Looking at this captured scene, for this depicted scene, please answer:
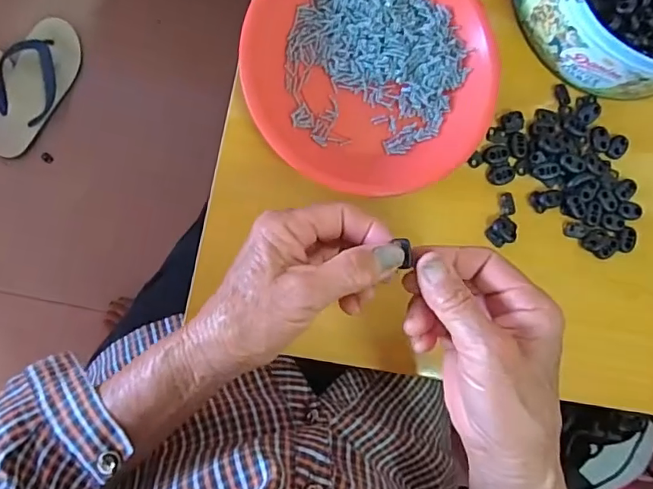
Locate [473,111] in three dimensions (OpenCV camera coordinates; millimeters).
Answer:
(114, -104, 401)

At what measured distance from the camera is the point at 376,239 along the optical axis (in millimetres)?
309

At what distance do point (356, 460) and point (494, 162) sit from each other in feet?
0.814

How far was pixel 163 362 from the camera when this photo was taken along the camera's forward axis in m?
0.296

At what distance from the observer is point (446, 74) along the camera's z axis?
0.403m

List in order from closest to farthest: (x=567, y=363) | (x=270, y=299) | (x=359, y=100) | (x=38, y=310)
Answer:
(x=270, y=299)
(x=359, y=100)
(x=567, y=363)
(x=38, y=310)

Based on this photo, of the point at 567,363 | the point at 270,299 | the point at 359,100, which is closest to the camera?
the point at 270,299

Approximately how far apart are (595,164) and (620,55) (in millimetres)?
90

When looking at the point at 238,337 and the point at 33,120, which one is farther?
the point at 33,120

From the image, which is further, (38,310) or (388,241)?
(38,310)

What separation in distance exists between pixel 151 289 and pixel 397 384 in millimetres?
251

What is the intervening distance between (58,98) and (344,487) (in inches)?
28.92

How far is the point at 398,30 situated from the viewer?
0.393 m

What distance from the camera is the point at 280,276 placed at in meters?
0.285

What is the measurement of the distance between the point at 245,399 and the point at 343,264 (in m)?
0.154

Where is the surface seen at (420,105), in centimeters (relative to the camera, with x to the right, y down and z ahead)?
(7.3, -11.1, 40.4)

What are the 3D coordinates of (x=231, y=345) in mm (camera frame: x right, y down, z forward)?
(-52, 54, 286)

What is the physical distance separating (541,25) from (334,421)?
343mm

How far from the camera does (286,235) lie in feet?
0.961

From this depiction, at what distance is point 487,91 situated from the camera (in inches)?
15.68

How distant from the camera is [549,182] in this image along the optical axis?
0.429 metres

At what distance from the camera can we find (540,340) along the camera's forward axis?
0.942 ft
